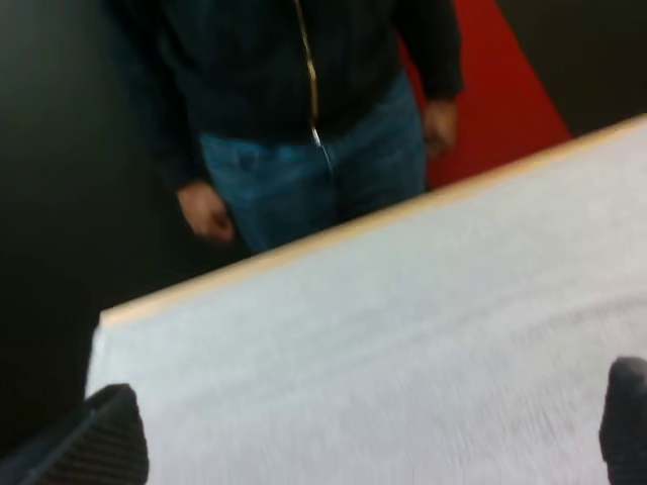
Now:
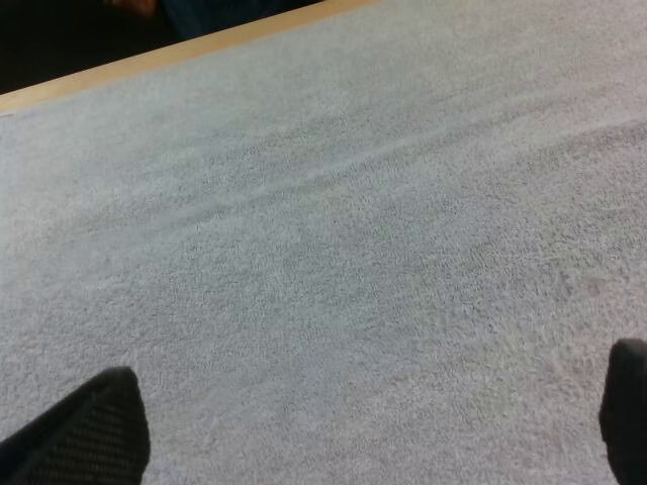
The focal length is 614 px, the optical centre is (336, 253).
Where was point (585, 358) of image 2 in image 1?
out of view
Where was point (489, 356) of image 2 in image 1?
out of view
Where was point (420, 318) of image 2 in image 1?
[444, 460]
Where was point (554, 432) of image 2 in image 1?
out of view
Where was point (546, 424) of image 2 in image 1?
out of view
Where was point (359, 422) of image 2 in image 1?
out of view
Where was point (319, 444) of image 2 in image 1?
out of view
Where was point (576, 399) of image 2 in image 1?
out of view
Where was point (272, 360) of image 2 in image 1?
out of view
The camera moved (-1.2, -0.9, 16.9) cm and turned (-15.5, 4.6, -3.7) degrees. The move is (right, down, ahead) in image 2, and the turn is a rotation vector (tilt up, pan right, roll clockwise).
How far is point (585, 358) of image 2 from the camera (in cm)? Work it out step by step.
In image 1: out of view, so can't triangulate
Depth by eye ≈ 35.4 cm
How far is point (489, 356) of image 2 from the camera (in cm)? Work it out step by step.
In image 1: out of view, so can't triangulate
Depth by eye ≈ 36.2 cm
